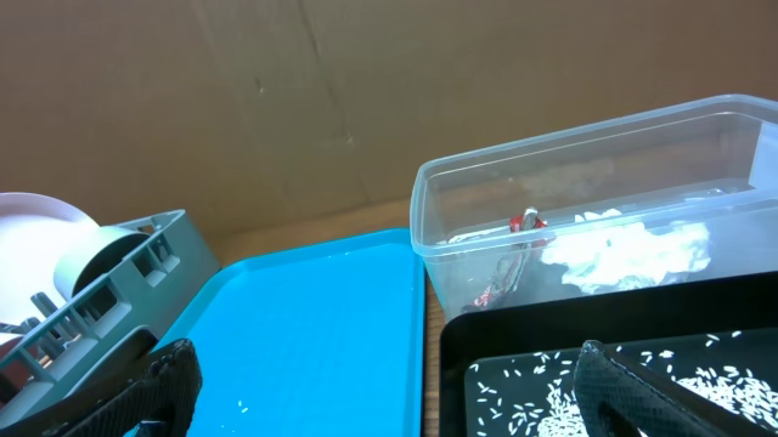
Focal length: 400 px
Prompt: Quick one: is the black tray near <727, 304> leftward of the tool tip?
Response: no

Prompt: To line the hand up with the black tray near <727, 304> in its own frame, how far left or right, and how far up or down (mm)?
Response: Right: 228 mm, down: 91 mm.

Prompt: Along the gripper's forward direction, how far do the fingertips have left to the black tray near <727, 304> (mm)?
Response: Roughly 144 mm.

